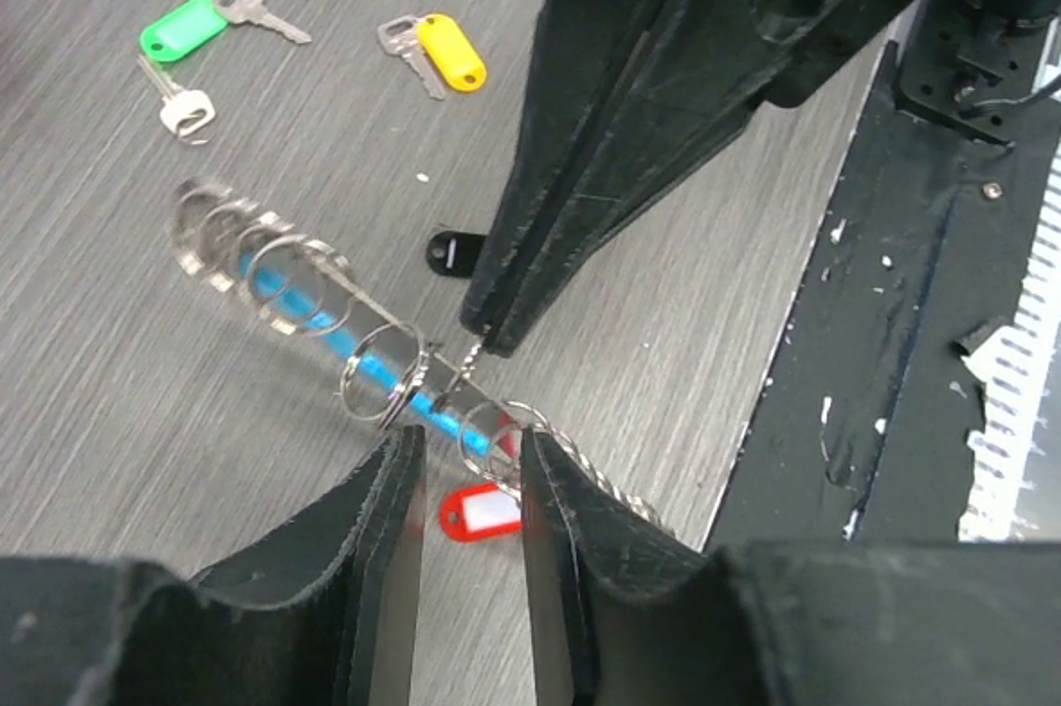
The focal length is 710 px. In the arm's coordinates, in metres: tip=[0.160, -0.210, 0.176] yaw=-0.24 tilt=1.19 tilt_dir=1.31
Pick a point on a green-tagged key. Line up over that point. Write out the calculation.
Green-tagged key: pixel (193, 24)
Where the gripper would land: (449, 510)
Gap right in the picture ≈ -0.133 m
Gap up in the picture ≈ 0.237 m
Picture right, in the arm's axes = (cos(yaw), sin(yaw)) = (cos(-0.24), sin(-0.24)) = (0.971, -0.238)
Picture up, in the arm's axes = (-sin(yaw), cos(yaw)) = (0.238, 0.971)
Move = gap right × picture right + gap up × picture up = -0.133 × (0.971, -0.238) + 0.237 × (0.238, 0.971) = (-0.073, 0.262) m
Goal = tip + move = (0.160, -0.210) + (-0.073, 0.262) = (0.087, 0.052) m
Length of the move = √((-0.073)² + 0.262²) = 0.272 m
Lined up before moving (within 0.02 m)? 0.272 ≥ 0.02, so no
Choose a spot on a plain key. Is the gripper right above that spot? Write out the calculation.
Plain key: pixel (242, 6)
Where the gripper would land: (449, 510)
Gap right in the picture ≈ -0.111 m
Gap up in the picture ≈ 0.252 m
Picture right, in the arm's axes = (cos(yaw), sin(yaw)) = (cos(-0.24), sin(-0.24)) = (0.971, -0.238)
Picture up, in the arm's axes = (-sin(yaw), cos(yaw)) = (0.238, 0.971)
Move = gap right × picture right + gap up × picture up = -0.111 × (0.971, -0.238) + 0.252 × (0.238, 0.971) = (-0.048, 0.271) m
Goal = tip + move = (0.160, -0.210) + (-0.048, 0.271) = (0.112, 0.061) m
Length of the move = √((-0.048)² + 0.271²) = 0.275 m
Lined up (within 0.02 m)? 0.275 ≥ 0.02, so no
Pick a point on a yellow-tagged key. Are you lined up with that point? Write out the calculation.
Yellow-tagged key: pixel (442, 38)
Where the gripper would land: (449, 510)
Gap right in the picture ≈ -0.008 m
Gap up in the picture ≈ 0.236 m
Picture right, in the arm's axes = (cos(yaw), sin(yaw)) = (cos(-0.24), sin(-0.24)) = (0.971, -0.238)
Picture up, in the arm's axes = (-sin(yaw), cos(yaw)) = (0.238, 0.971)
Move = gap right × picture right + gap up × picture up = -0.008 × (0.971, -0.238) + 0.236 × (0.238, 0.971) = (0.048, 0.231) m
Goal = tip + move = (0.160, -0.210) + (0.048, 0.231) = (0.208, 0.021) m
Length of the move = √(0.048² + 0.231²) = 0.236 m
Lined up (within 0.02 m)? 0.236 ≥ 0.02, so no
